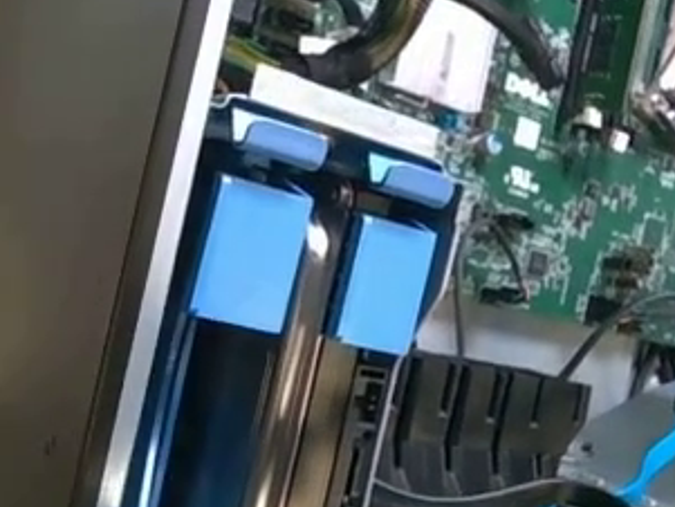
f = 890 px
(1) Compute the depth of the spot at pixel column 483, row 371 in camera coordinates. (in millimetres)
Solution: Its depth is about 282mm.
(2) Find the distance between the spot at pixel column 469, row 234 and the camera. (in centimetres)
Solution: About 34.3cm.
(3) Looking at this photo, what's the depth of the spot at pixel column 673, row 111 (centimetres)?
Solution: Depth: 42.3cm.
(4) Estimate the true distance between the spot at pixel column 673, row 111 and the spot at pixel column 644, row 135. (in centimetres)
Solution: The distance is about 1.8cm.
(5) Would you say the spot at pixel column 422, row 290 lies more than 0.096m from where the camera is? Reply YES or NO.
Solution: YES
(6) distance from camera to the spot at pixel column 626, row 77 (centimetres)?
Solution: About 36.7cm from the camera.
